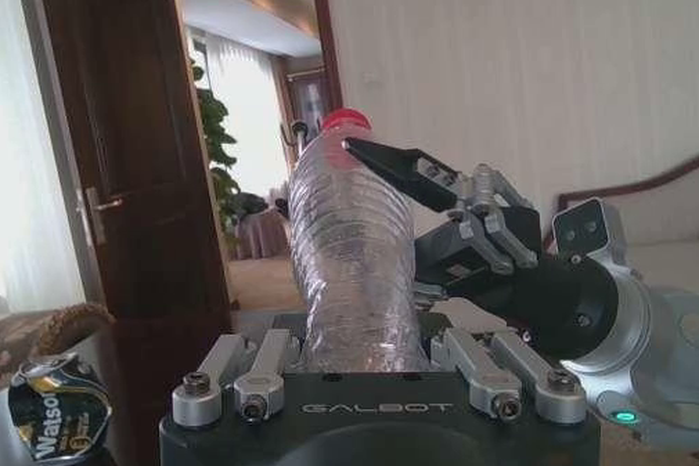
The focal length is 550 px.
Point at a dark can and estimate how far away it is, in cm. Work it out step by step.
Location: (60, 407)
Edges: (19, 431), (100, 384)
Size in pixels = sqrt((100 - 19)^2 + (431 - 384)^2) = 94 px
Actual size: about 9.2 cm
Distance = focal length * actual size / size in pixels = 550 * 9.2 / 94 = 53.8 cm
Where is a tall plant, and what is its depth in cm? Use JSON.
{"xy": [213, 111], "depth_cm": 327.3}
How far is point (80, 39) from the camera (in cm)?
221.4
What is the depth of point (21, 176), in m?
2.250
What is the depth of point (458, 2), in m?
2.436
